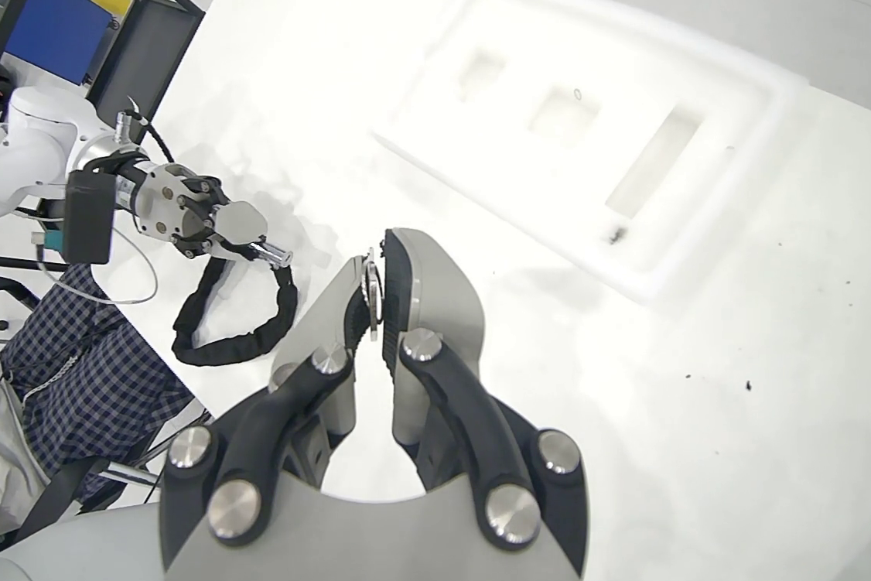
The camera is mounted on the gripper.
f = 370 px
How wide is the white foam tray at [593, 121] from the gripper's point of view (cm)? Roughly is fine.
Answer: Approximately 20 cm.
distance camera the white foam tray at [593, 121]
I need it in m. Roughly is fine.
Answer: Close to 0.31 m.
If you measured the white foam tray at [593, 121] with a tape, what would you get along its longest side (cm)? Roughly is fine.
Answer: Probably 30 cm.
